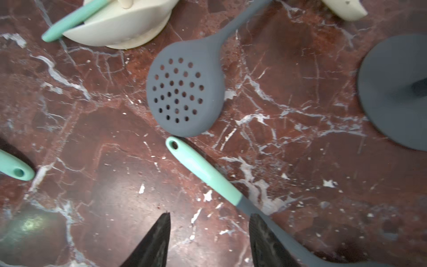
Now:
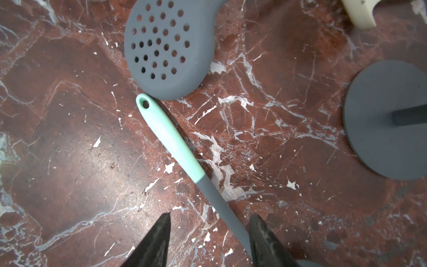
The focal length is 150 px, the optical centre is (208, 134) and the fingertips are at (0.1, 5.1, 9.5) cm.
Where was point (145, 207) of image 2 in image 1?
[195, 238]
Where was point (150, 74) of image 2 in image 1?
[174, 119]
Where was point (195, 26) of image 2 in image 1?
[205, 71]
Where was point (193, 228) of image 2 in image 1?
[244, 248]
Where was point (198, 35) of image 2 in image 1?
[210, 77]
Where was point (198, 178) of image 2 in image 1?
[237, 199]
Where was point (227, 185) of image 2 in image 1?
[265, 199]
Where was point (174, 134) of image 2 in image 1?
[205, 165]
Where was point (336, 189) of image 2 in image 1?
[377, 177]
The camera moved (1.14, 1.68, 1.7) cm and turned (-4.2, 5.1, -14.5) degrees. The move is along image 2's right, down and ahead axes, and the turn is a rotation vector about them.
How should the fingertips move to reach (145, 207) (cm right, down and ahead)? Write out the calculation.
Match in image 1: (195, 238)
Lens distortion: small, but non-square pixels can throw off triangulation
Depth ≈ 16.3 cm
Right of the camera ≈ -6.8 cm
Down from the camera ≈ 7.4 cm
From the fingertips = (right, down, depth) - fingertips = (-6.8, 7.4, 16.3) - (0.1, 5.1, 9.5) = (-6.9, 2.3, 6.8) cm
Between the fingers? no
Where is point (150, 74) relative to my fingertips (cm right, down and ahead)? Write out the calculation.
Match in image 1: (174, 119)
Lens distortion: small, but non-square pixels can throw off triangulation
Depth ≈ 15.2 cm
Right of the camera ≈ -5.9 cm
Down from the camera ≈ -5.7 cm
From the fingertips = (right, down, depth) - fingertips = (-5.9, -5.7, 15.2) - (0.1, 5.1, 9.5) = (-6.0, -10.8, 5.7) cm
Between the fingers? no
